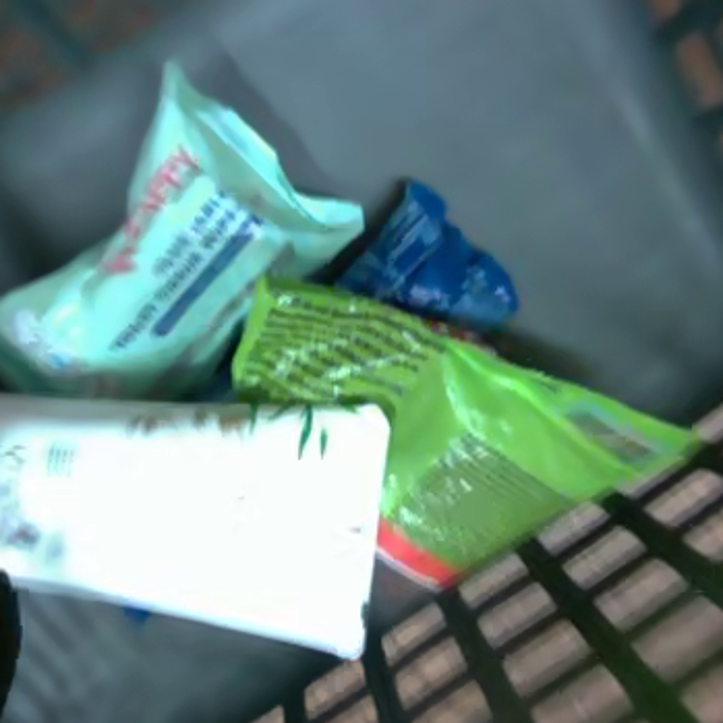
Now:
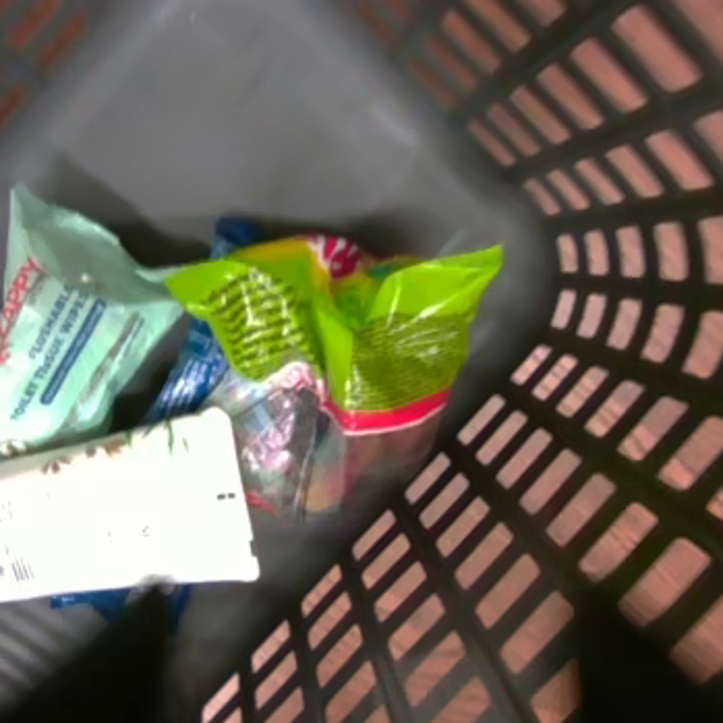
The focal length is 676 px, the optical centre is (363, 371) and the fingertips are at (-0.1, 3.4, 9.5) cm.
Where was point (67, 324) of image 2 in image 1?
[210, 237]
